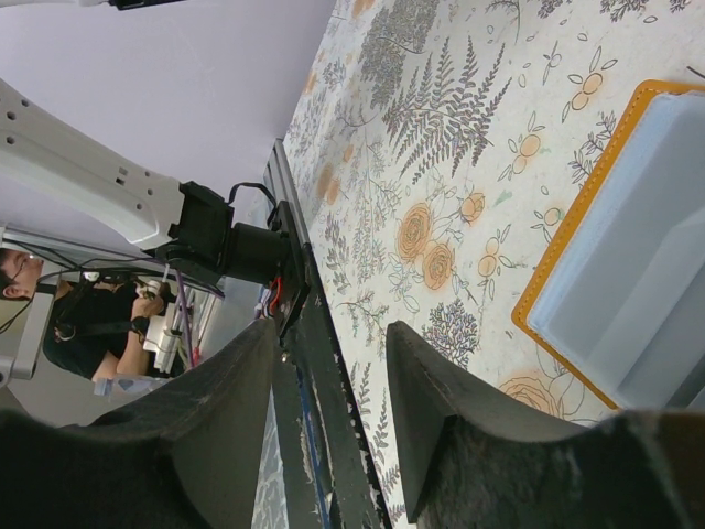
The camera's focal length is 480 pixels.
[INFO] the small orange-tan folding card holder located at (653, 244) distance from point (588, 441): 13.8 cm
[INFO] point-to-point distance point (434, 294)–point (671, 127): 14.4 cm
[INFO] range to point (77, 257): 80.7 cm
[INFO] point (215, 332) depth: 87.3 cm
